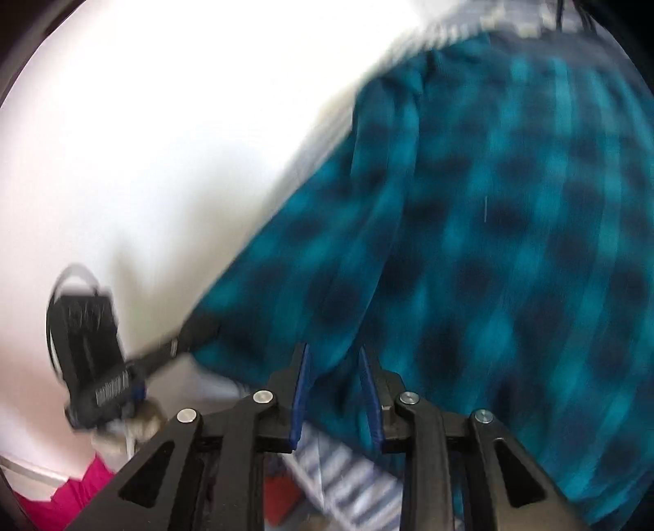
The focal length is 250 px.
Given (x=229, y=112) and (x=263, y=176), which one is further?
(x=263, y=176)

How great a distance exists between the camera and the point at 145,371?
0.619 feet

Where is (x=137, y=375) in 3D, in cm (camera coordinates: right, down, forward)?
(-18.4, 8.7, 18.3)

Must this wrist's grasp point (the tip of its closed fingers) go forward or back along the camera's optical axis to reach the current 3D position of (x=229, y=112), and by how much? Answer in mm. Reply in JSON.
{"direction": "forward", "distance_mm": 189}

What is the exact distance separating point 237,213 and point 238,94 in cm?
21.4

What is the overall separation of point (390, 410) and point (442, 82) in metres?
0.412

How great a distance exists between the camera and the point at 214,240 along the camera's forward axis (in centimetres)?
41.3

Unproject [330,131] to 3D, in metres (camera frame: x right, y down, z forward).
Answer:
(0.006, -0.265, 0.379)

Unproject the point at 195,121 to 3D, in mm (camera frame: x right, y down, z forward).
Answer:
(-205, -256, 292)

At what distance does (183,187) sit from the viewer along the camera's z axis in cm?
33.5

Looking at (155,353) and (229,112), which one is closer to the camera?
(155,353)

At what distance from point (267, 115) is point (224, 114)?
7.9 cm

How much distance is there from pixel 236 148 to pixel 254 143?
35mm

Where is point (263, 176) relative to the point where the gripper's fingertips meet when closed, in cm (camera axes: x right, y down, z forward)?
(-11.5, -23.2, 28.5)

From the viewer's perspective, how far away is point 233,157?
0.364 meters

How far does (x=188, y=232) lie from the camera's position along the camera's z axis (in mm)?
375

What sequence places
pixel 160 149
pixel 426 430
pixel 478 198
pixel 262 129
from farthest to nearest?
pixel 262 129, pixel 160 149, pixel 478 198, pixel 426 430

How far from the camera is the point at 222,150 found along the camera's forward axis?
1.136 ft

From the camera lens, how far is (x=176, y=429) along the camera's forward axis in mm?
60

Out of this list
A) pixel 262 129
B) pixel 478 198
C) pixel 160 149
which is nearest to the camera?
pixel 478 198

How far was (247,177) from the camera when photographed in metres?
0.397

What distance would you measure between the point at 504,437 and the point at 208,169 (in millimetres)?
451

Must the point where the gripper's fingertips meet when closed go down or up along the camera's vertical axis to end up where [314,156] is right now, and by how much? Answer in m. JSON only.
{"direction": "up", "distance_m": 0.248}

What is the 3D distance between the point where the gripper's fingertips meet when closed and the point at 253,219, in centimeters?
37.5

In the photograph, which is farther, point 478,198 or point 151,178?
point 151,178

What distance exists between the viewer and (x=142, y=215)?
0.309 meters

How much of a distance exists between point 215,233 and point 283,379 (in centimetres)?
38.4
